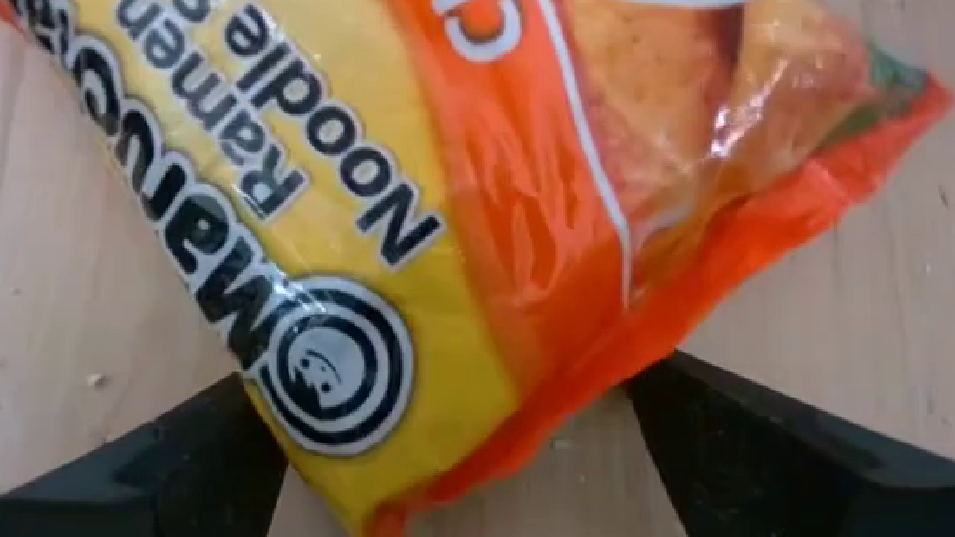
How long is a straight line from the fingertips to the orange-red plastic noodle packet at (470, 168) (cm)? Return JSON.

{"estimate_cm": 5.0}

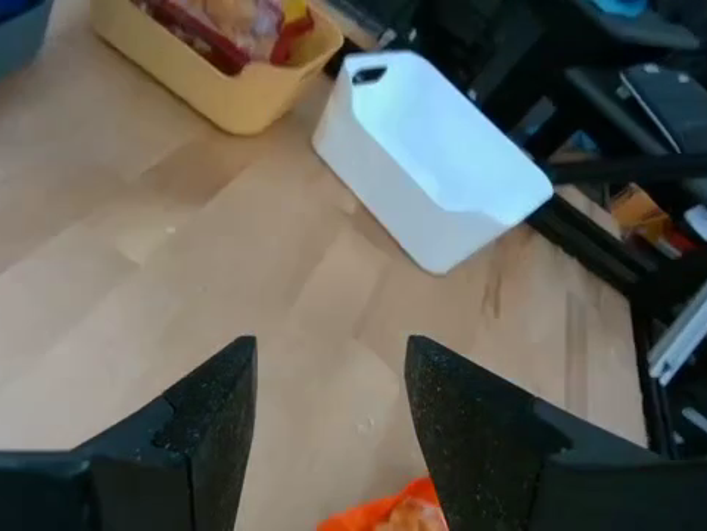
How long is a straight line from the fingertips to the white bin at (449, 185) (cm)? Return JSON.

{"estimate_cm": 41.5}

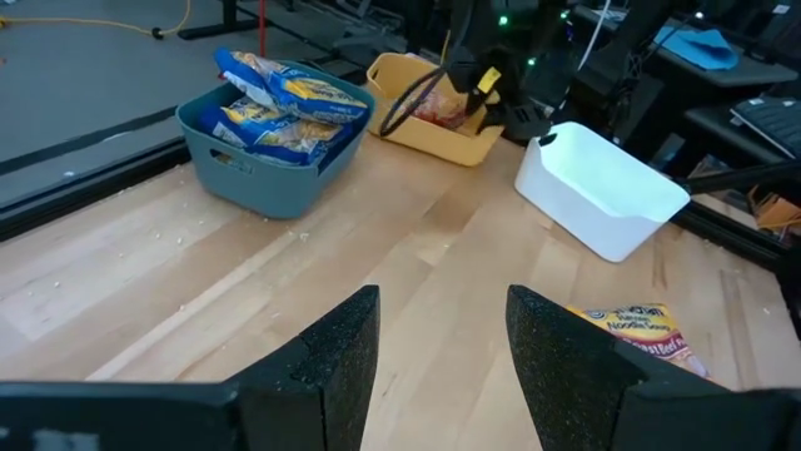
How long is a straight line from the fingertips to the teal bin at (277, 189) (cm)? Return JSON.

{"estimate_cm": 31.7}

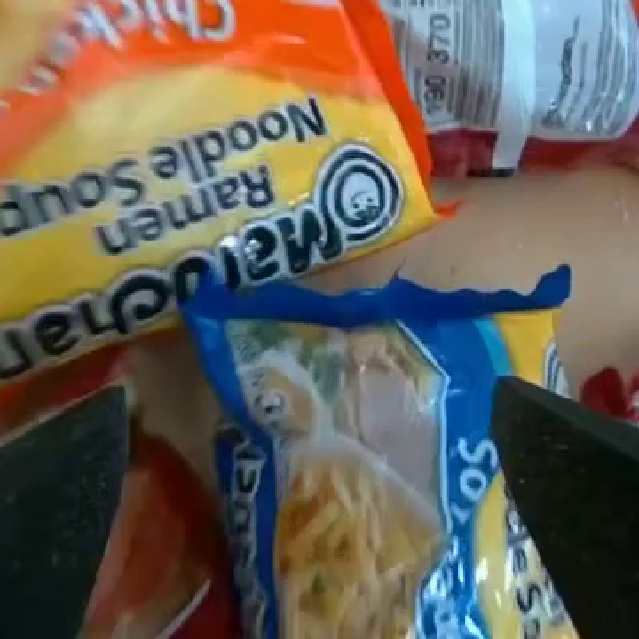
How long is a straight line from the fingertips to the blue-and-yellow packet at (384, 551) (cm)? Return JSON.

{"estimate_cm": 2.9}

